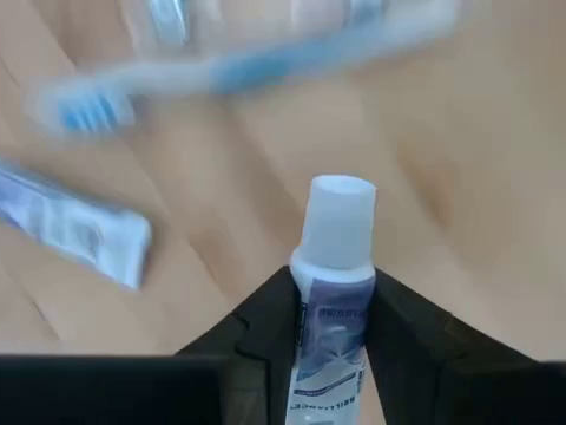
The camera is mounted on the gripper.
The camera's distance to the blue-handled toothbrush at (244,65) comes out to 145 mm.
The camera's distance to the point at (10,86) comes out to 177 mm.
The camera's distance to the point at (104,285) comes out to 185 mm.
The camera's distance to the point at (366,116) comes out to 142 mm.
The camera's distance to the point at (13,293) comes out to 200 mm.
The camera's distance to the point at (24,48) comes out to 171 mm.
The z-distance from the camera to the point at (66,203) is 166 mm.
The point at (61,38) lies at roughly 166 mm from the camera.
